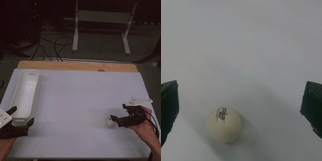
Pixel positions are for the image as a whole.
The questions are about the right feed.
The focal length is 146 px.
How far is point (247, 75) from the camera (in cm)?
22.7
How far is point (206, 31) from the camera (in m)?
0.282
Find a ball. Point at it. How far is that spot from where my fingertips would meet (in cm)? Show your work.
Where the fingertips would meet: pixel (236, 88), depth ≈ 11.2 cm
Ball: pixel (224, 123), depth ≈ 15.2 cm
Ahead = object depth - fingertip depth = 15.2 - 11.2 = 4.0 cm
Right of the fingertips ≈ -1.0 cm
Down from the fingertips ≈ 3.9 cm
Total distance = √(ahead² + right² + down²) = √(4.0² + (-1.0)² + 3.9²) = 5.7 cm
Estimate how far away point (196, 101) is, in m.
0.209
